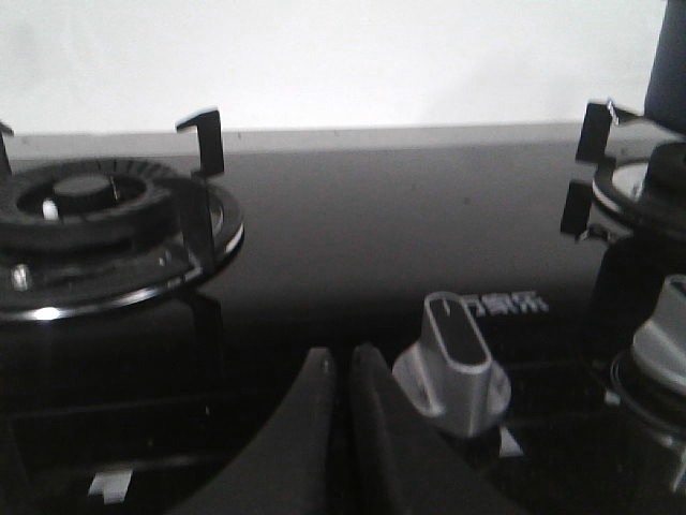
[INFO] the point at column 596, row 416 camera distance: 7.8 in
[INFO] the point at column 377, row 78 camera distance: 22.4 in
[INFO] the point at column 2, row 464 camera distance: 7.1 in
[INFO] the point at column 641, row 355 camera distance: 8.2 in
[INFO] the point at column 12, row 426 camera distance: 7.7 in
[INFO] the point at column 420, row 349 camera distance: 7.7 in
